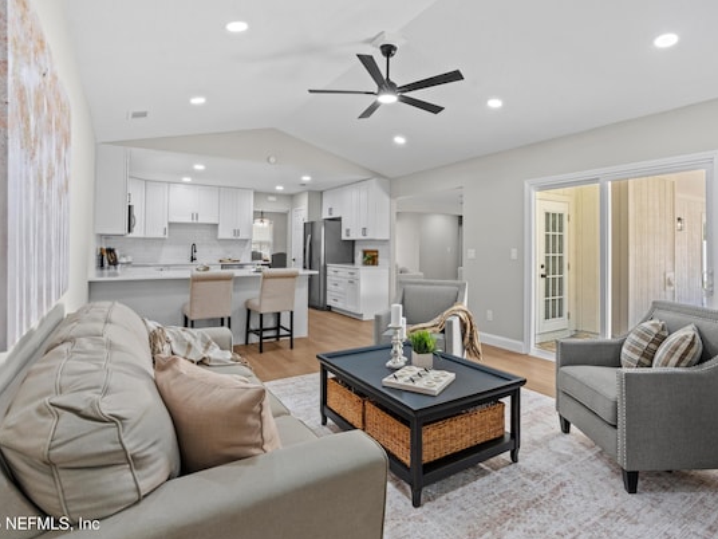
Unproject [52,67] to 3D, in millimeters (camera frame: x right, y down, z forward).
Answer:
(-1240, -822, 1709)

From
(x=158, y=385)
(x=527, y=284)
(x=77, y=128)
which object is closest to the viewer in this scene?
(x=158, y=385)

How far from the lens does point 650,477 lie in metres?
2.09

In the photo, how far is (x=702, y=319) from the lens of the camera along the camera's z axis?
2.17 metres

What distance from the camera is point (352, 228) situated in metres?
7.28

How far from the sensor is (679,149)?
323 cm

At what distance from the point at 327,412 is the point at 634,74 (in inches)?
132

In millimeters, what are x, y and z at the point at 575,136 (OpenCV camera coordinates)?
(2226, -1370, 4031)

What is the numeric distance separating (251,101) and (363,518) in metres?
4.13

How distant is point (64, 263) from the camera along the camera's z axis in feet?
7.12

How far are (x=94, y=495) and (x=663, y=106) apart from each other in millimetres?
4310

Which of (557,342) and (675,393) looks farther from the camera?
(557,342)

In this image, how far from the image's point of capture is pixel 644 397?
1914 mm

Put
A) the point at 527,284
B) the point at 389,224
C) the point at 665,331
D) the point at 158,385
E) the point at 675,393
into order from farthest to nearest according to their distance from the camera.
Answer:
the point at 389,224
the point at 527,284
the point at 665,331
the point at 675,393
the point at 158,385

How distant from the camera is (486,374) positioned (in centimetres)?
238

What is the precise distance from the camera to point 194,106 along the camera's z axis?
4.07 metres

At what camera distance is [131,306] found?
4.51 m

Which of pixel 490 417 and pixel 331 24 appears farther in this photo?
pixel 331 24

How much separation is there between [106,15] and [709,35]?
358 centimetres

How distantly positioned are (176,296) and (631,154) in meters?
4.87

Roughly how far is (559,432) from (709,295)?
181cm

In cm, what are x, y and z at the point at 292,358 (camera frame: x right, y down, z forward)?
(-72, 98, 452)

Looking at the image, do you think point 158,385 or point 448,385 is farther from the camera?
point 448,385
